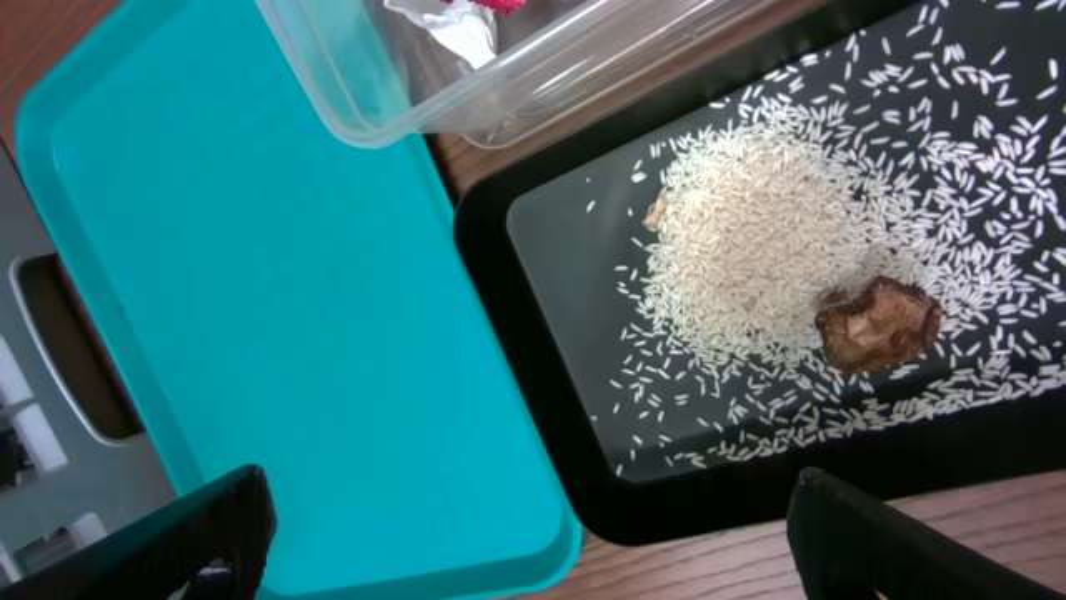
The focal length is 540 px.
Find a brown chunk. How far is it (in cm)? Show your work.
Position in the image: (878, 330)
Endpoints: (869, 285), (893, 364)
Size in pixels = √((893 - 869)² + (364 - 285)²) = 83 px
True size ≈ 3.4 cm
Depth = focal length × true size / size in pixels = 540 × 3.4 / 83 = 22.1 cm
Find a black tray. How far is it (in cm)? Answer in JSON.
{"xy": [1001, 440], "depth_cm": 23.0}
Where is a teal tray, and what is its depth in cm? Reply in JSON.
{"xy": [254, 235], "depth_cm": 34.3}
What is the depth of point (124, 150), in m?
0.366
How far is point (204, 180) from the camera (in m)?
0.348
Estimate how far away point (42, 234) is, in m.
0.413
